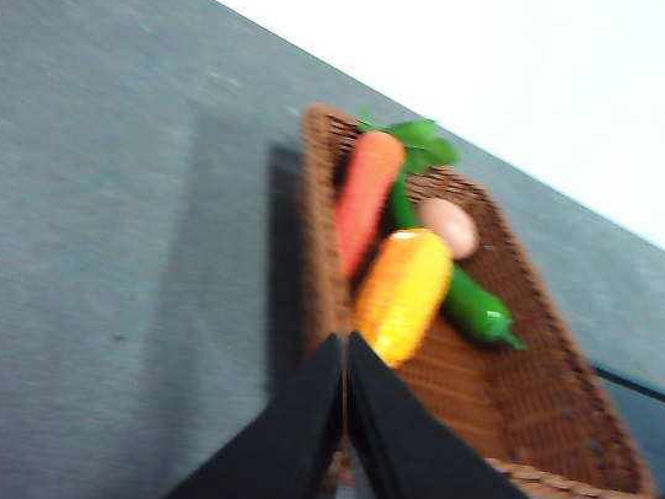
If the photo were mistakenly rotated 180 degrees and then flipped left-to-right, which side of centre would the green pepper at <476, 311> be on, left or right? right
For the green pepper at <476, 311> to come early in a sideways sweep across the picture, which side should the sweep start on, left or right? right
